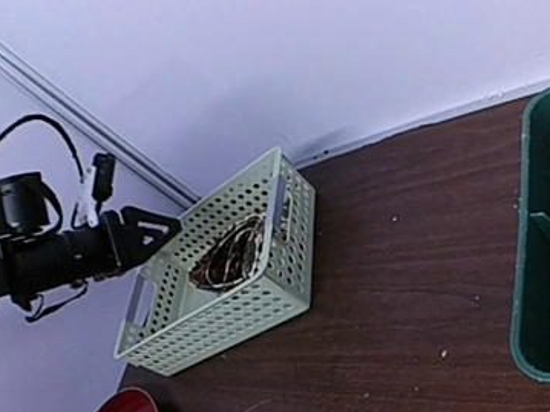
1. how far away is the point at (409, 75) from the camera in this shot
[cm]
58.8
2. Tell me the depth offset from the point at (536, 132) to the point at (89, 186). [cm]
23.2
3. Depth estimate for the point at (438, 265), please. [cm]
44.9
